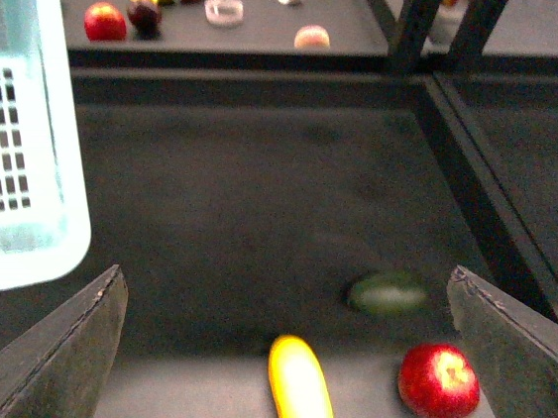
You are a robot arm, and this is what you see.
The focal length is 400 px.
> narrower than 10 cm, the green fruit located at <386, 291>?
Yes.
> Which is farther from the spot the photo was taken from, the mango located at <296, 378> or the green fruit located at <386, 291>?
The green fruit.
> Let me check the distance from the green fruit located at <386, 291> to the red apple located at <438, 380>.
Approx. 10.6 cm.
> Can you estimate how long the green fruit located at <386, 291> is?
Approx. 9.6 cm.
